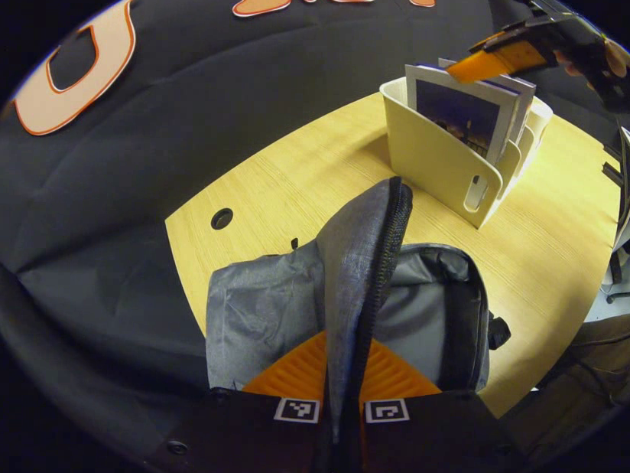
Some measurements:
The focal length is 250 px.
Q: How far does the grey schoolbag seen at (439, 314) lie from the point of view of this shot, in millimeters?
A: Around 272 millimeters
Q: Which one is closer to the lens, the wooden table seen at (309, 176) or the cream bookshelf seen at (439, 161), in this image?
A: The cream bookshelf
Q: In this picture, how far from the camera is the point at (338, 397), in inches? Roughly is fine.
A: Around 3 inches
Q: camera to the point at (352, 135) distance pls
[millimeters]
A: Around 548 millimeters
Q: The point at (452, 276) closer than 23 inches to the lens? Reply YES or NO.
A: YES
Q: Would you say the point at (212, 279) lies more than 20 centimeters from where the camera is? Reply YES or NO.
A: YES
